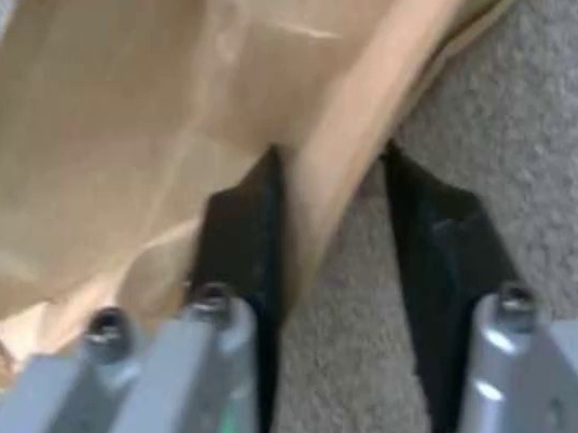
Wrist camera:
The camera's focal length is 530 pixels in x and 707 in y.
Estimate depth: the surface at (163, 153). ~0.157 metres
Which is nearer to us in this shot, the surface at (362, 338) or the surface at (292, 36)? The surface at (292, 36)
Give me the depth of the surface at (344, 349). ~0.152 metres
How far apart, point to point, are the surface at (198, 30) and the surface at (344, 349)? ~0.082 metres
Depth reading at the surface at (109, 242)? ~0.157 metres
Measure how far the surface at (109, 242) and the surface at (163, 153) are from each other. ~0.026 metres
